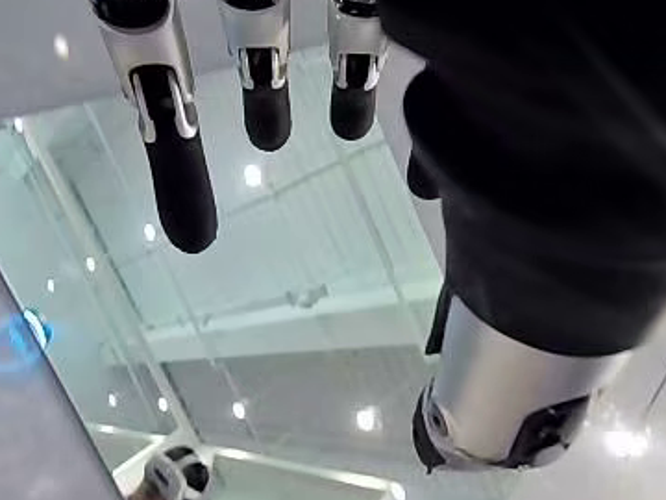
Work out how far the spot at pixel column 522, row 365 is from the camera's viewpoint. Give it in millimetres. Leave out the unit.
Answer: 74
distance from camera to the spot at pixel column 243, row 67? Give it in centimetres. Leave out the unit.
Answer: 16
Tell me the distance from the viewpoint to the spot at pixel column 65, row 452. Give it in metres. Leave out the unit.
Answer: 0.51
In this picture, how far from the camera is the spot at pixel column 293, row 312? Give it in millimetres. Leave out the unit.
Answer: 710
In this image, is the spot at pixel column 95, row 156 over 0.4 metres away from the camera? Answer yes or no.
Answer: Yes
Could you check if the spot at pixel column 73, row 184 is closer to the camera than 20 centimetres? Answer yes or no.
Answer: No
